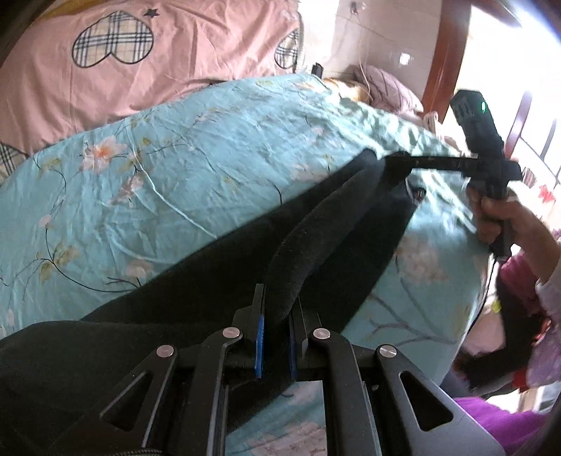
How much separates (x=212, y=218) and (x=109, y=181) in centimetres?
21.3

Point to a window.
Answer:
(533, 105)

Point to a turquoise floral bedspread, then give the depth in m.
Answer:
(175, 168), 0.266 m

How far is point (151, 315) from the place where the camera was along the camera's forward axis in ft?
0.441

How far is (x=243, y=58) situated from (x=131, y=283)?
0.633 m

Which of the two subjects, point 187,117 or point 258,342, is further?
point 187,117

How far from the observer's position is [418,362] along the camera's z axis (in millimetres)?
124

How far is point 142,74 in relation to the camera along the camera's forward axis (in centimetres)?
32.7

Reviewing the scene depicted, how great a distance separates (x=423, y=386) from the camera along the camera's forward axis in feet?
0.138

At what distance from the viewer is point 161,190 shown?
0.799 ft

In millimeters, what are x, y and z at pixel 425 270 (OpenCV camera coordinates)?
(150, 36, 177)

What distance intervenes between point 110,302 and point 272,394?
0.150 meters

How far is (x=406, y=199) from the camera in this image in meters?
0.226

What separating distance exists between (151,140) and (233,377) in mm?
387

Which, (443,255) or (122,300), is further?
(443,255)

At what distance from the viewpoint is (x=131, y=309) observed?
134 mm

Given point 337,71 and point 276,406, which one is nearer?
point 276,406

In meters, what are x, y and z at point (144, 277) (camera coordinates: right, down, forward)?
(-0.127, 0.042, 0.178)

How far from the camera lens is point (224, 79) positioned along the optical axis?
0.467 meters
